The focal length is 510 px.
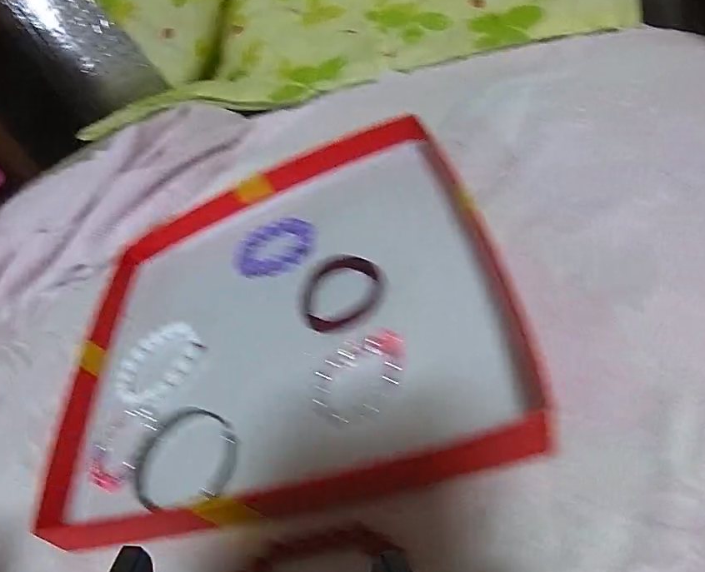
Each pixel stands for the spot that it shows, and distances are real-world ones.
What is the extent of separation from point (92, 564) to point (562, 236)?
1.023ft

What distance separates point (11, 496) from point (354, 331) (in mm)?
270

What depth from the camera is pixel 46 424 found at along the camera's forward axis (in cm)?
32.3

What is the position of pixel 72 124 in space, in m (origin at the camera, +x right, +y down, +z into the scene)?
(-0.565, -0.384, 0.951)

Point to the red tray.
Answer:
[295, 479]

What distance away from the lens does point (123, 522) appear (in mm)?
199

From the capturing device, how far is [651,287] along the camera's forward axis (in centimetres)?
22.5

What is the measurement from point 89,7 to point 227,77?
34.4 cm

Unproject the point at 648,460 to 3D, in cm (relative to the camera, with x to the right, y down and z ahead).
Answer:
(11.7, 5.6, 16.6)

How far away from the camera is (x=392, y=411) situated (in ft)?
0.718

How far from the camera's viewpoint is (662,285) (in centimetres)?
22.3

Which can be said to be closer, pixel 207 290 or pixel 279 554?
pixel 279 554

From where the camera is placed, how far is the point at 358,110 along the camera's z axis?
0.515 meters

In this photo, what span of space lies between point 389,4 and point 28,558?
0.740 meters

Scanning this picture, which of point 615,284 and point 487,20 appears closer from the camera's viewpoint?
point 615,284

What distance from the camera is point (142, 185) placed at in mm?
521

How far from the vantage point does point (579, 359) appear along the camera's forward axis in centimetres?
20.9

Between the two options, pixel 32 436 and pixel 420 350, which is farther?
pixel 32 436
